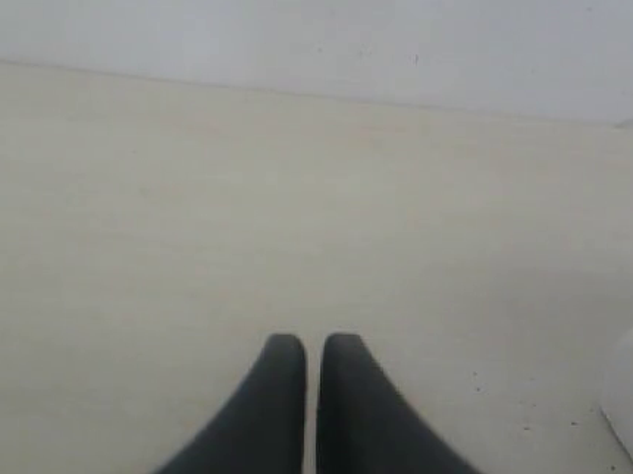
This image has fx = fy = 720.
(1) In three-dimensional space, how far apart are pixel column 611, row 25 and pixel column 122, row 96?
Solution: ~42.4 cm
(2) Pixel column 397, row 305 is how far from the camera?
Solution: ~44.2 cm
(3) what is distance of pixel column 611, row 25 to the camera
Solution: ~61.3 cm
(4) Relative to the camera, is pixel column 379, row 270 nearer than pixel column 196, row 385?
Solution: no
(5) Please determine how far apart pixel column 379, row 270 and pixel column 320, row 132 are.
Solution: ~18.8 cm
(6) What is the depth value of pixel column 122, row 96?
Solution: ~63.0 cm
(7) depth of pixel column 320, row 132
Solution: ~61.4 cm
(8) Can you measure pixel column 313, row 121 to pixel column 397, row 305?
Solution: ~24.3 cm
